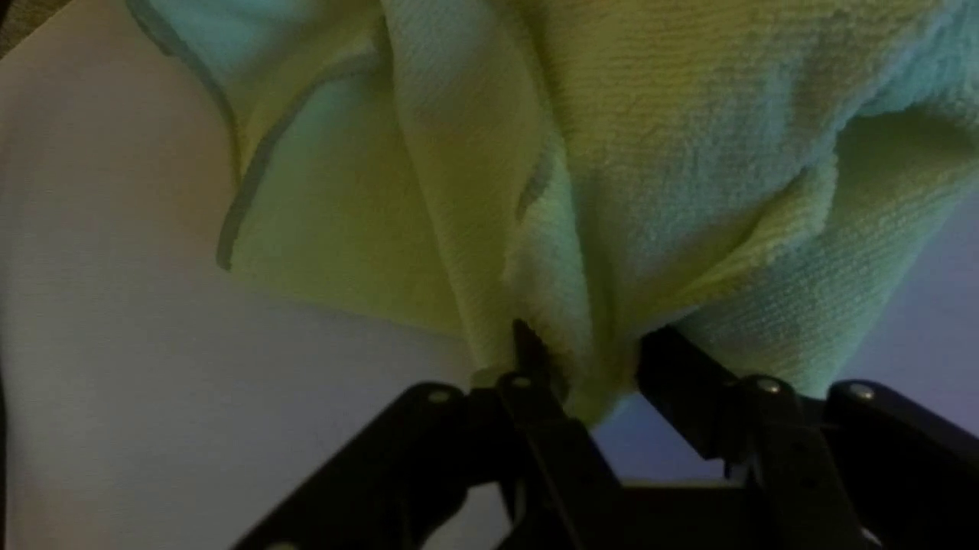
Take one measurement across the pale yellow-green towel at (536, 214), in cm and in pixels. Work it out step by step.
Actual size ≈ 22.2 cm
Opposite edges: (229, 214), (948, 214)
Size in the image = 948 - 229 = 719 px
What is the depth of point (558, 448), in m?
0.10
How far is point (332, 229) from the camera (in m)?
0.20
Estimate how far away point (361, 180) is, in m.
0.20
